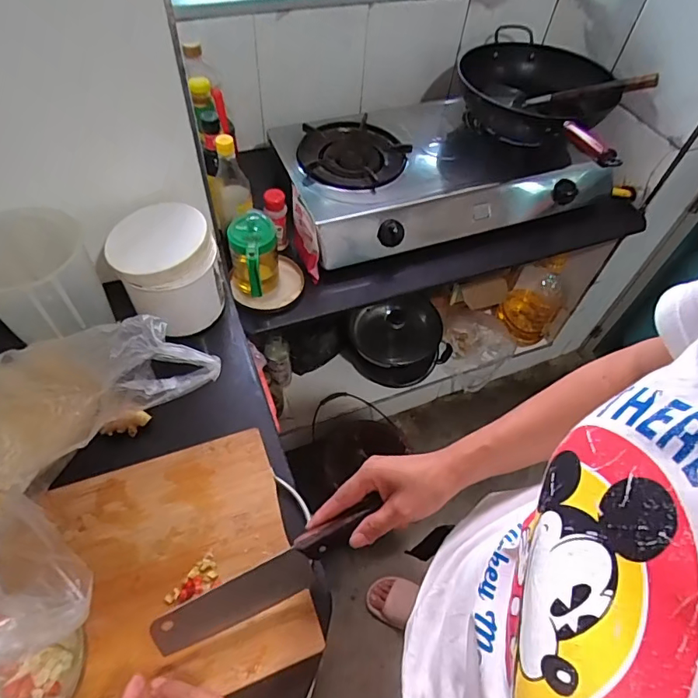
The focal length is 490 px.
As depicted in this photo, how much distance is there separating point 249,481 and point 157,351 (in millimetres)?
185

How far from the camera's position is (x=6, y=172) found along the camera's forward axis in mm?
550

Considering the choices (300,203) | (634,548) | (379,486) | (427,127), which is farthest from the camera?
(427,127)

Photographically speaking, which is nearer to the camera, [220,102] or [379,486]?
[379,486]

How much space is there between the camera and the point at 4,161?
54.2 cm

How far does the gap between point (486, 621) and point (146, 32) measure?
2.031 feet

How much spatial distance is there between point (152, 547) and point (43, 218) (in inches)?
16.44

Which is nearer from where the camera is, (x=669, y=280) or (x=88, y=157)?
(x=88, y=157)

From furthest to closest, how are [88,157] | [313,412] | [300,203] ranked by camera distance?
[313,412], [300,203], [88,157]

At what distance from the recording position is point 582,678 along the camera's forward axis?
0.651ft

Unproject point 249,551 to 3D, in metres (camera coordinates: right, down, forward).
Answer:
(-0.102, 0.207, 0.496)

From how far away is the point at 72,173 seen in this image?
0.57m

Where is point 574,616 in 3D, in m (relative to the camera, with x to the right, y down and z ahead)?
(0.100, 0.119, 0.216)

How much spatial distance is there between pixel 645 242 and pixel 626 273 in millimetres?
114

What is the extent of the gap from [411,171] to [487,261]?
253 mm

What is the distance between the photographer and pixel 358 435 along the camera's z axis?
4.511 feet

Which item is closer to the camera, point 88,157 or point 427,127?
point 88,157

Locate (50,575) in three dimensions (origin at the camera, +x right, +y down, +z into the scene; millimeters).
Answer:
(-259, 196, 421)

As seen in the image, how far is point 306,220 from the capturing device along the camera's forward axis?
0.90m

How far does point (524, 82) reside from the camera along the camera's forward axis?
1.26m

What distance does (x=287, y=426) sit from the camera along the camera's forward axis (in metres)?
1.37

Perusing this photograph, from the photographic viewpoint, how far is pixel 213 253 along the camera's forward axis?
0.62 m

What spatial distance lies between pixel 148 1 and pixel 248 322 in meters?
0.53
